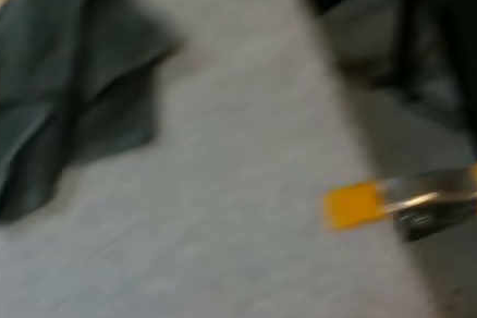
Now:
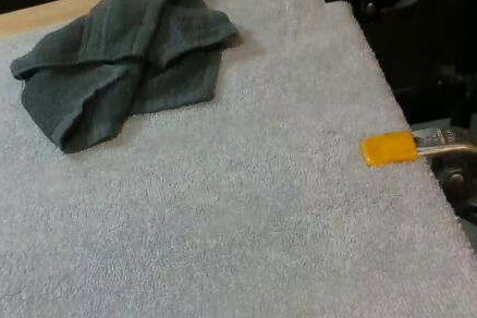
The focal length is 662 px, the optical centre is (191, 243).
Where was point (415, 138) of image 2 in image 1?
[381, 192]
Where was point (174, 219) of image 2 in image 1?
[131, 312]
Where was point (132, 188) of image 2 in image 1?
[80, 271]
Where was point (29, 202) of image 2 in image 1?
out of view
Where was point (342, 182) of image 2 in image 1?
[306, 256]
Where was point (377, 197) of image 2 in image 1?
[345, 276]
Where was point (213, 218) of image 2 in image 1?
[173, 310]
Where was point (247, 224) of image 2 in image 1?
[210, 317]
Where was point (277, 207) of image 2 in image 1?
[239, 292]
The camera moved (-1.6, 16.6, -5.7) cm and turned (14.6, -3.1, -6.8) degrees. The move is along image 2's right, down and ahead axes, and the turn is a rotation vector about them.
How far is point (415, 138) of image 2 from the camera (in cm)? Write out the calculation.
Match in image 1: (381, 192)
Lens distortion: small
Corrected for the turn = (381, 192) rotated by (-14.6, 3.1, 6.8) degrees = (419, 388)
Disparity in y = 388 - 138 = 250 px
Pixels from centre = 388 - 243 = 145 px
Depth = (focal length * move down - pixels from centre * move ahead) / disparity = (662 * 16.6 - 145 * (-5.7)) / 250 = (10989.2 - (-826.5)) / 250 = 11815.7 / 250 = 47.3 cm
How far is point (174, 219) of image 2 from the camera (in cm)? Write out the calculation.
Match in image 1: (131, 312)
Lens distortion: small
Corrected for the turn = (131, 312) rotated by (-14.6, 3.1, 6.8) degrees = (146, 484)
Disparity in y = 484 - 219 = 265 px
Pixels from centre = 484 - 243 = 241 px
Depth = (focal length * move down - pixels from centre * move ahead) / disparity = (662 * 16.6 - 241 * (-5.7)) / 265 = (10989.2 - (-1373.7)) / 265 = 12362.9 / 265 = 46.7 cm
